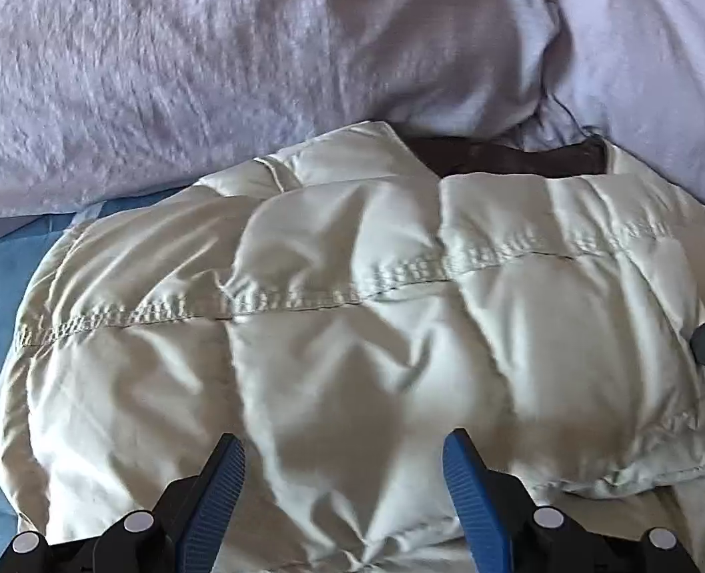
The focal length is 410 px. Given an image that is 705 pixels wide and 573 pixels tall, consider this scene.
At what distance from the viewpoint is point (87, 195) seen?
287 mm

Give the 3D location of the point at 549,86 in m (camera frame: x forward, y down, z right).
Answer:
(0.315, -0.186, 0.177)

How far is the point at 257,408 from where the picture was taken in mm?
131

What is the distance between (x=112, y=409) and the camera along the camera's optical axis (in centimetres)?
12.4

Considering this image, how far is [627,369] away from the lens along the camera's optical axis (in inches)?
5.15

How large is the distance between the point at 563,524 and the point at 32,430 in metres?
0.19

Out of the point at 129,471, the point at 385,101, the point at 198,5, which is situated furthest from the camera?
the point at 385,101

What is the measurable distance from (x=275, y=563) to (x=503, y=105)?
345 mm

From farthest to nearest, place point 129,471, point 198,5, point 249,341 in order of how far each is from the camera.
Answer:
point 198,5 → point 249,341 → point 129,471

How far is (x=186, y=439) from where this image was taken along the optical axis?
0.12 m

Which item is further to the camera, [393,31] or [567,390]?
[393,31]

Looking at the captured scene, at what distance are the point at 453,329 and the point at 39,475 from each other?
17.4 centimetres

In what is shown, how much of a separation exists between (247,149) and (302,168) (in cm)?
6.1

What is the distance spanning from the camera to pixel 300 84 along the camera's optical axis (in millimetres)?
264

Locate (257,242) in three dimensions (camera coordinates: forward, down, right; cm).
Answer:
(17.2, -1.9, -4.0)

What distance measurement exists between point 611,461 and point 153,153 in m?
0.34

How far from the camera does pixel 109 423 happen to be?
0.394ft

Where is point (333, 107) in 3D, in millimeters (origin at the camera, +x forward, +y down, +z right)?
(280, -129, -14)

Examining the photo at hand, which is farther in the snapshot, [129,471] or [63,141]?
[63,141]

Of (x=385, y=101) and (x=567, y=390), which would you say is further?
(x=385, y=101)

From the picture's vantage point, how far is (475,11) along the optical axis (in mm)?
258

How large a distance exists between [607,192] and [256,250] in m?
0.18

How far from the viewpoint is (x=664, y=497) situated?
0.12 metres
